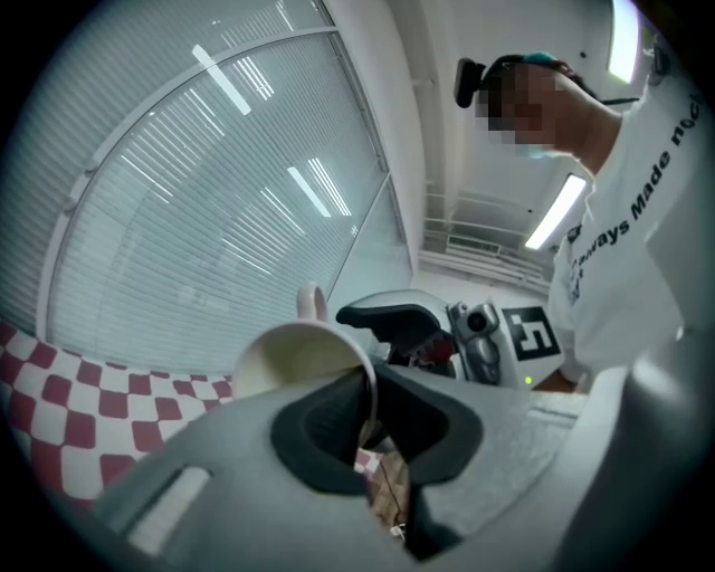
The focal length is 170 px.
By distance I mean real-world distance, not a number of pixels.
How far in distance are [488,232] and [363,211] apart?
2.642 metres

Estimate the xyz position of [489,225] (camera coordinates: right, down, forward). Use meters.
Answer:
(2.140, -1.009, 2.388)

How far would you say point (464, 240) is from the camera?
2.524 meters

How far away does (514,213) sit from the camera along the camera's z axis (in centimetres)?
194.5

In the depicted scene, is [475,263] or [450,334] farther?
[475,263]

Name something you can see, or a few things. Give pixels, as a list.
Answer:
- cup [293, 361]

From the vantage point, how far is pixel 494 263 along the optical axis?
8.086ft

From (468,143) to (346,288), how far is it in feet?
7.325

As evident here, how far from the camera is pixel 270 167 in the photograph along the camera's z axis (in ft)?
1.638

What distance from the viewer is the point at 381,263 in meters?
1.624

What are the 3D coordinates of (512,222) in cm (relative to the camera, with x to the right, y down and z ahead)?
(238.2, -99.0, 209.9)

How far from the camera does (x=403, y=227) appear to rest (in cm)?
189.3

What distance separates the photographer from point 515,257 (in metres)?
2.371

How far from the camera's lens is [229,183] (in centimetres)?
40.1

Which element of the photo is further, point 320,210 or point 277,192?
point 320,210

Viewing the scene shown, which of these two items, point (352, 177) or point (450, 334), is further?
point (352, 177)

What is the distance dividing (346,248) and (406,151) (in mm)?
1296

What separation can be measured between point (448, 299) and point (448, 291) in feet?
0.606
